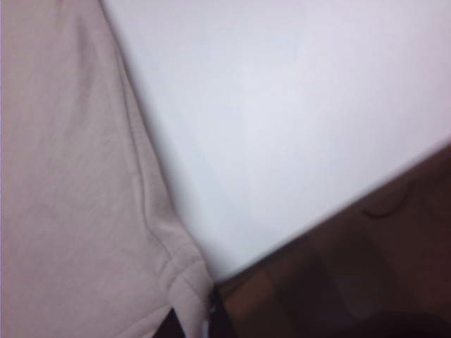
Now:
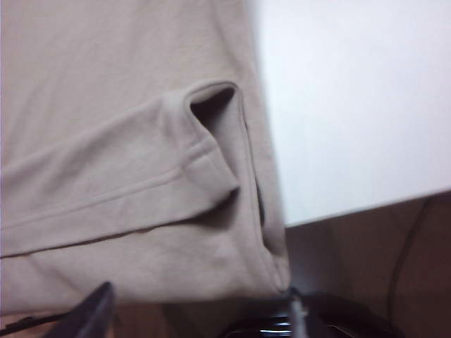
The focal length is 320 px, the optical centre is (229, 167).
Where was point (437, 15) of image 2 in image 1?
[238, 26]
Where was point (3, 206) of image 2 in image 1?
out of view
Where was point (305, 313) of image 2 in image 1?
on the gripper
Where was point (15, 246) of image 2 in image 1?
out of view
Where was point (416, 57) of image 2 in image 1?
[231, 80]
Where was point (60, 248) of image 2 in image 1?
out of view
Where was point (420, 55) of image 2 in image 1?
[234, 77]
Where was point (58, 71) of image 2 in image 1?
out of view
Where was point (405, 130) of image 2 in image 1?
[242, 167]
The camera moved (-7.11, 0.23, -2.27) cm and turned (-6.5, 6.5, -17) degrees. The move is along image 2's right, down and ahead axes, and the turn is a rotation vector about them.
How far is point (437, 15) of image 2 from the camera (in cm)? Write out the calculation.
Match in image 1: (238, 26)
Lens distortion: small
Without the rotation = (238, 26) rotated by (6.5, -6.5, 17) degrees = (250, -15)
Disparity in x = 250 − 437 = -187 px
Pixels from centre = 250 − 229 = 21 px
Depth = (focal length × move right − pixels from centre × move ahead) ÷ disparity = (320 × (-7.11) − 21 × (-2.27)) ÷ (-187) = (-2275.2 − (-47.67)) ÷ (-187) = -2227.53 ÷ (-187) = 11.9 cm
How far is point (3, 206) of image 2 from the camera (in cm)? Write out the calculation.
Match in image 1: out of view, so can't triangulate
Depth by eye ≈ 24.1 cm
